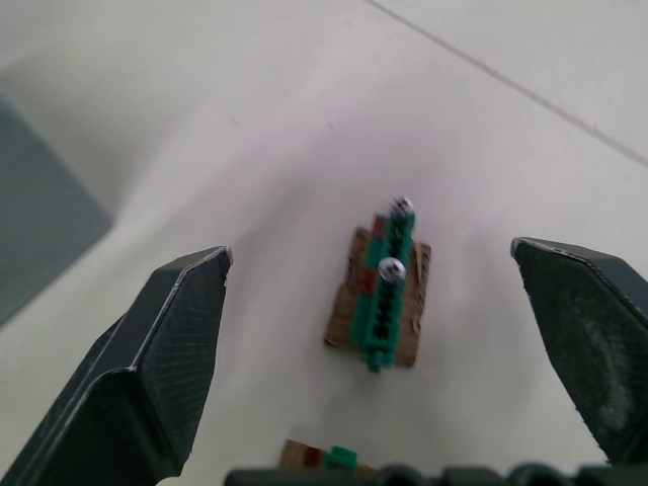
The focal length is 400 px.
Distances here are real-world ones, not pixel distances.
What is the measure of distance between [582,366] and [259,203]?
0.104 m

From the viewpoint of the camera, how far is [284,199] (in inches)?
5.53

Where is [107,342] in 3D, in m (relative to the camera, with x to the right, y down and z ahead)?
(-0.034, 0.016, 0.061)

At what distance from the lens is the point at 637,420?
0.060m

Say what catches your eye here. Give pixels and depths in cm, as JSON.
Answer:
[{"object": "small green circuit board", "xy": [382, 295], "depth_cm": 11.3}]

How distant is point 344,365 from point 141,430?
64mm

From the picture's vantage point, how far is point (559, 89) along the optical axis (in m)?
0.169

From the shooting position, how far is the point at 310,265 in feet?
0.425

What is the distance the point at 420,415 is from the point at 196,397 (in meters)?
0.063

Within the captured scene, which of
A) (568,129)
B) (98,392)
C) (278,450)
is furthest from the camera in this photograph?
(568,129)

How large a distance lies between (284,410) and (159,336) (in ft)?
0.182

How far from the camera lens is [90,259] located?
13.1cm

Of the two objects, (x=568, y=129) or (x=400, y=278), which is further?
(x=568, y=129)

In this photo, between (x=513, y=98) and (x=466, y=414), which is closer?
(x=466, y=414)

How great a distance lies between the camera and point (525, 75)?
173 mm

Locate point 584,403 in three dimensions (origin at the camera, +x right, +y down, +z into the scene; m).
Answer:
(0.048, 0.030, 0.072)

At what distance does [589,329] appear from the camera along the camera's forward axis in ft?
0.232

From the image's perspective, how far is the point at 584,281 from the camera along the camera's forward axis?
0.238 feet
